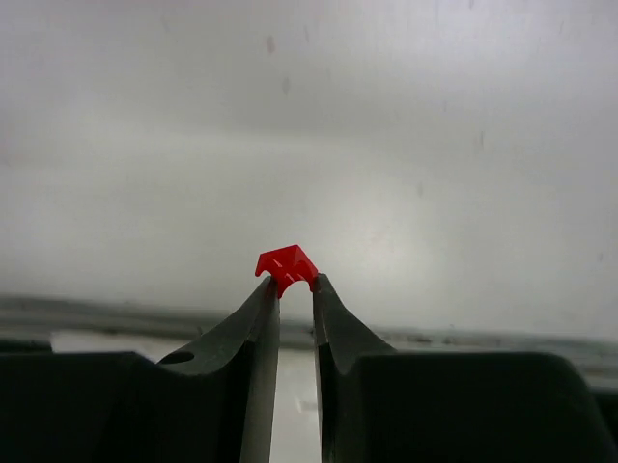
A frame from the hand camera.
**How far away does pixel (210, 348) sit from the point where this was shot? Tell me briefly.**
Around 3.1 inches.

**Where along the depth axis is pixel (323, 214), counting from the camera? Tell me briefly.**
Roughly 11.3 inches from the viewpoint.

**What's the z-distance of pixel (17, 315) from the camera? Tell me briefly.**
13.1 inches or so.

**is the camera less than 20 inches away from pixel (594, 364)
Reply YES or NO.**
YES

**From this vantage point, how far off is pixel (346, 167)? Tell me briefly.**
Roughly 10.8 inches from the viewpoint.

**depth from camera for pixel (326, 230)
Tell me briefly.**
Roughly 11.4 inches.

